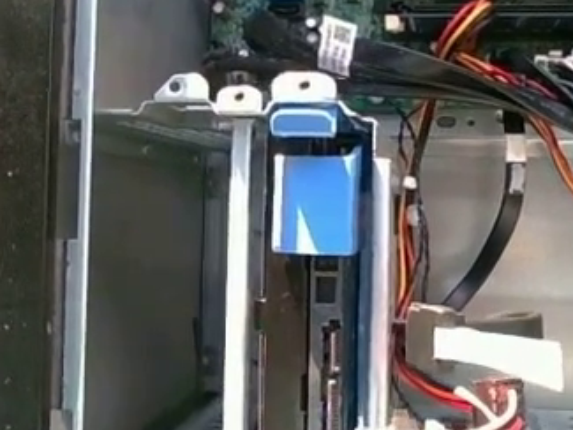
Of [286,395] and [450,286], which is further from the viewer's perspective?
[450,286]

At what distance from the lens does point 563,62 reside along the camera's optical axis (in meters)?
0.274

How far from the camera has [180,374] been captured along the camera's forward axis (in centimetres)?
31.3

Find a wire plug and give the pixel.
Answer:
[482, 409]

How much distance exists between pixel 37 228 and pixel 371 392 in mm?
98

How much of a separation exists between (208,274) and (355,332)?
0.167 metres

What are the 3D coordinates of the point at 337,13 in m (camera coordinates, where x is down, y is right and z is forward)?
(-0.095, 0.024, 0.325)

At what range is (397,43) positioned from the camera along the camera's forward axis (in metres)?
0.320

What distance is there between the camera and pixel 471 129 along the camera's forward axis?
325mm

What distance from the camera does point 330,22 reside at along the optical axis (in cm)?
24.7

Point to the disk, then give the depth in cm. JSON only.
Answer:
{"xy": [316, 217], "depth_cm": 18.7}

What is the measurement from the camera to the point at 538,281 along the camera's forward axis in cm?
32.4

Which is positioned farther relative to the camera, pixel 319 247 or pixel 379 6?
pixel 379 6

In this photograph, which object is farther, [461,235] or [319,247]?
[461,235]

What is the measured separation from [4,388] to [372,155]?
114 mm

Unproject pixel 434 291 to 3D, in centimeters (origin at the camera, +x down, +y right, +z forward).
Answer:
(3.7, 7.2, 33.4)

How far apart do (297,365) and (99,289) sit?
81 millimetres

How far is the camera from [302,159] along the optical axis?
188 mm

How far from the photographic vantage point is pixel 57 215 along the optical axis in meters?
0.189
